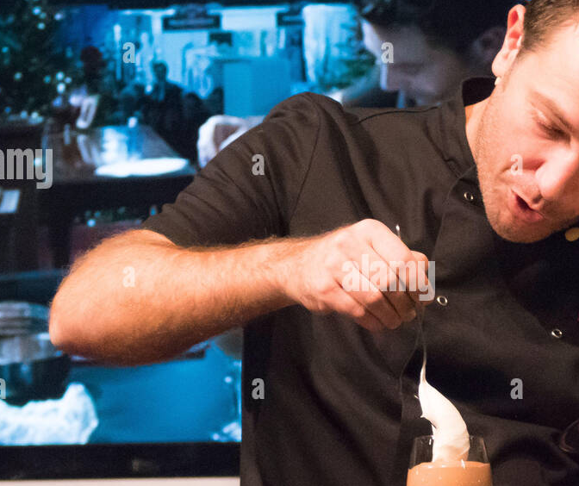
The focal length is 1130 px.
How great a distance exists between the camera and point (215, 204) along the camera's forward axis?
1588mm

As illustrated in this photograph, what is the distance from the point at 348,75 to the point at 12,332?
0.89 meters

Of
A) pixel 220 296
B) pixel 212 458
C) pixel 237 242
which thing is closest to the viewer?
pixel 220 296

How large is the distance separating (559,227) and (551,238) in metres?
0.06

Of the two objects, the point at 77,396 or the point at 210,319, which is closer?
the point at 210,319

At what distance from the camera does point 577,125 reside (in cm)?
147

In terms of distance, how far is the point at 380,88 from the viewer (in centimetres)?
244

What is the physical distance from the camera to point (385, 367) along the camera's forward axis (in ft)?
5.36

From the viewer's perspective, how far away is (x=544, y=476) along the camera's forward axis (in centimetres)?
161

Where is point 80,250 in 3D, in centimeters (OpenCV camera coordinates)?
(-44, 2, 243)

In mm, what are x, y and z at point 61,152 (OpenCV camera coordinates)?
(-480, -189, 2464)

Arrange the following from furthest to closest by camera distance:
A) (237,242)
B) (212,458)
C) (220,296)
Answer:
(212,458) → (237,242) → (220,296)

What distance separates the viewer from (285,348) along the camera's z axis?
5.50ft

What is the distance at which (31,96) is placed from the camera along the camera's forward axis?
247 cm

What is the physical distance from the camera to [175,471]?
236 centimetres

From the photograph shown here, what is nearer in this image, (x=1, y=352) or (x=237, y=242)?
(x=237, y=242)

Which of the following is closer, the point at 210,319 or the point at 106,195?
the point at 210,319

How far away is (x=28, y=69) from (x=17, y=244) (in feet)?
1.22

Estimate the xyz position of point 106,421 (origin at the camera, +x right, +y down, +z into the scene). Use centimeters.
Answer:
(-38, 37, 238)

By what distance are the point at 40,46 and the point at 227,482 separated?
100 centimetres

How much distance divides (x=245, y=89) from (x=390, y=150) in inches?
29.4

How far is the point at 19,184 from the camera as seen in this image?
246 centimetres

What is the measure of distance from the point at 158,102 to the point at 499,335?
42.9 inches
